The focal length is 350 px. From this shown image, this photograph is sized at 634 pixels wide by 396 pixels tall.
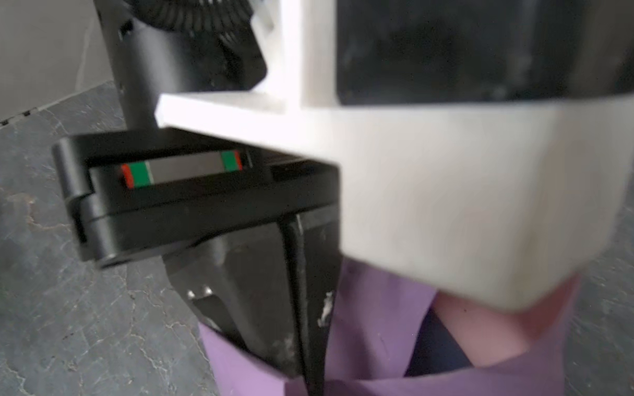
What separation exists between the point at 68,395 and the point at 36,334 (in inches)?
2.56

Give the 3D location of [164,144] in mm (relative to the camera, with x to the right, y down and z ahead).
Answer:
(-39, -12, 88)

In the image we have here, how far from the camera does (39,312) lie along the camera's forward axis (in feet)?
0.95

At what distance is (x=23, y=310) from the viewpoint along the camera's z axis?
11.43 inches

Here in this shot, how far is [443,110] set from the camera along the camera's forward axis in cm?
3.5

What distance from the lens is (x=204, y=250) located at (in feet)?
0.29

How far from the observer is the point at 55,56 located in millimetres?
509

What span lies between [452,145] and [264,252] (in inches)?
2.71

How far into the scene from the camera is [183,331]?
0.28 metres

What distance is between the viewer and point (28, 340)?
0.27m

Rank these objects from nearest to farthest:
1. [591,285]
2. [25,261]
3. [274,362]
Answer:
[274,362] → [591,285] → [25,261]

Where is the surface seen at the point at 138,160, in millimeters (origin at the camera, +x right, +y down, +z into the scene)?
(-45, -8, 86)

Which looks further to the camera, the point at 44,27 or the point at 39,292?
the point at 44,27

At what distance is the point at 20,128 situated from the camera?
17.17 inches

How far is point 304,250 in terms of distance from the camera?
0.10 metres

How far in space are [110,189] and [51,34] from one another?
0.57 meters

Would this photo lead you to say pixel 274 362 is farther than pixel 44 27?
No

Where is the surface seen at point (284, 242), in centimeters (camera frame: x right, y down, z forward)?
(-1.0, 1.3, 10.6)

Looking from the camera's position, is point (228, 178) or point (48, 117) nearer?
point (228, 178)

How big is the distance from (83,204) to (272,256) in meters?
0.05

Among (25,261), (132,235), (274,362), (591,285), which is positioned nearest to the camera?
(132,235)

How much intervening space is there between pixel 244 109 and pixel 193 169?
0.03 meters

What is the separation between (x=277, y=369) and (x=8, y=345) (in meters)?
0.31
